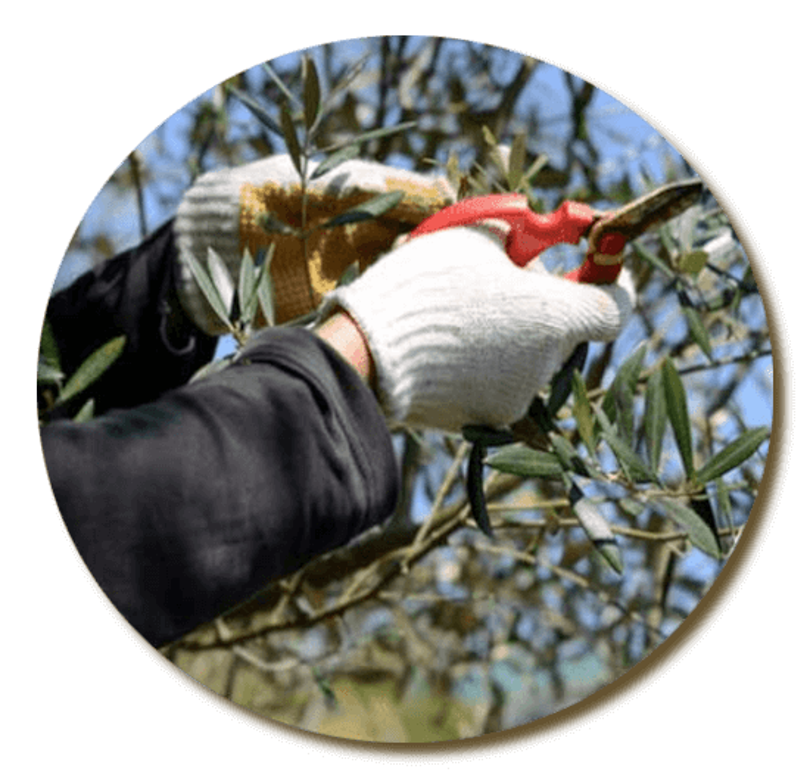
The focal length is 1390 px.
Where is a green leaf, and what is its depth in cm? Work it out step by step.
Pixel: (679, 414)
Edges: (667, 357), (689, 478)
Apparent size = √((689 − 667)² + (478 − 357)²) = 123 px
Real size ≈ 7.0 cm
Distance from the camera = focal length × real size / apparent size = 1390 × 7.0 / 123 = 79.1 cm
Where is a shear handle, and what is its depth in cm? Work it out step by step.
Pixel: (532, 230)
Edges: (433, 214), (620, 249)
Apparent size = √((620 − 433)² + (249 − 214)²) = 190 px
Real size ≈ 12.1 cm
Distance from the camera = focal length × real size / apparent size = 1390 × 12.1 / 190 = 88.5 cm
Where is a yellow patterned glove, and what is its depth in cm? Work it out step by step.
Pixel: (280, 196)
Edges: (177, 252), (451, 193)
Apparent size = √((451 − 177)² + (252 − 193)²) = 280 px
Real size ≈ 20.1 cm
Distance from the camera = focal length × real size / apparent size = 1390 × 20.1 / 280 = 99.8 cm
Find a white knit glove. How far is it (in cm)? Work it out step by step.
Pixel: (470, 327)
Edges: (323, 319), (629, 316)
Apparent size = √((629 − 323)² + (319 − 316)²) = 306 px
Real size ≈ 18.6 cm
Distance from the camera = focal length × real size / apparent size = 1390 × 18.6 / 306 = 84.5 cm
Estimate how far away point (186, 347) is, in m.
1.037
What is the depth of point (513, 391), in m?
0.858
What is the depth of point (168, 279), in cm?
101.7
